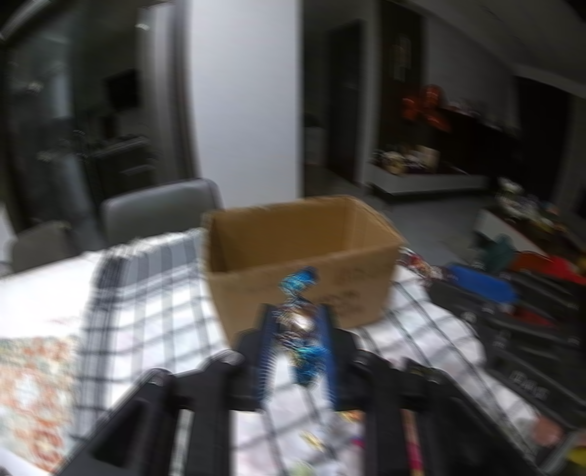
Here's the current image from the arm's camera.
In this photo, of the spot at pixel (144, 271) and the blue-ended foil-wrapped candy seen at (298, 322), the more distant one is the spot at pixel (144, 271).
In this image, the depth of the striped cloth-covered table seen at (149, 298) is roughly 39.9 cm.
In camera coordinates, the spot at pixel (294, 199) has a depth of 154.4 cm.
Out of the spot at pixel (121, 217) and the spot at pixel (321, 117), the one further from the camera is the spot at pixel (321, 117).
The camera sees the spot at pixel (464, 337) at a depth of 30.5 cm.
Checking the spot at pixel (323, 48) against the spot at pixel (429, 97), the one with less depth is the spot at pixel (429, 97).
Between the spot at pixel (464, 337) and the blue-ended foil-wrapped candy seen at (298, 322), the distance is 35.5 cm.
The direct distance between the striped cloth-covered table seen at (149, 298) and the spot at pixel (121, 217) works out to 33.0 cm.
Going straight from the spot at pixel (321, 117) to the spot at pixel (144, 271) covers 346.8 cm.
